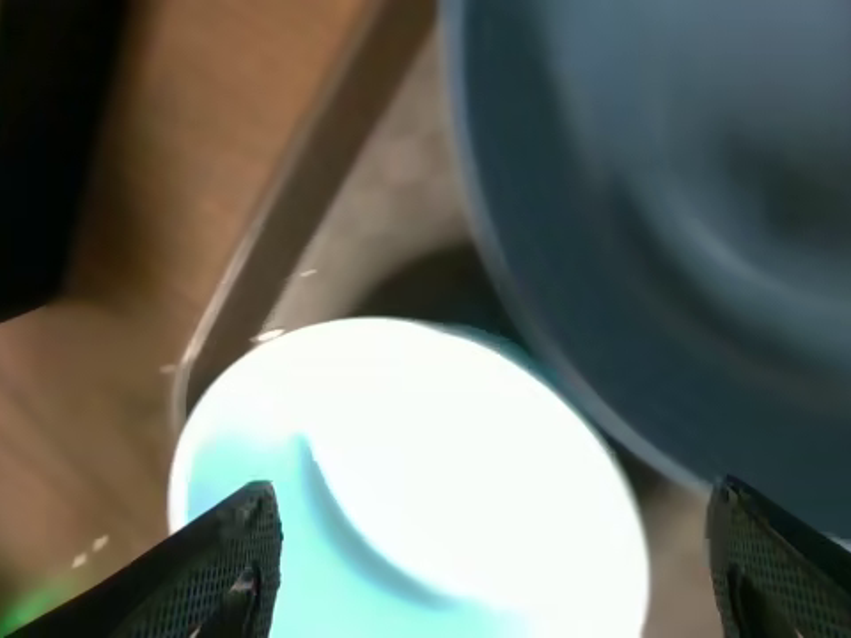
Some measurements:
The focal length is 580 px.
Fingertips to the small light-blue bowl seen at (x=412, y=479), what's the distance, in centimeters? Number only.
=> 9.5
